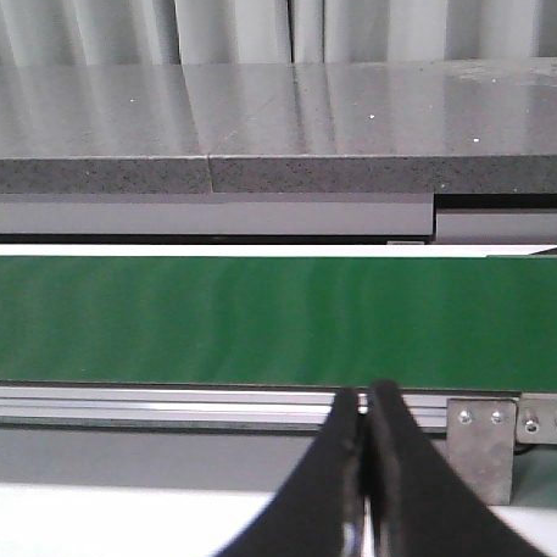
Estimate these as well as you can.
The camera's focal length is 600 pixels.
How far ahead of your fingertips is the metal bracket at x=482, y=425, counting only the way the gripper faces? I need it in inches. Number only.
6.0
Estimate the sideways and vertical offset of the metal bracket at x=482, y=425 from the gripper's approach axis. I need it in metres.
0.056 to the right, 0.107 down
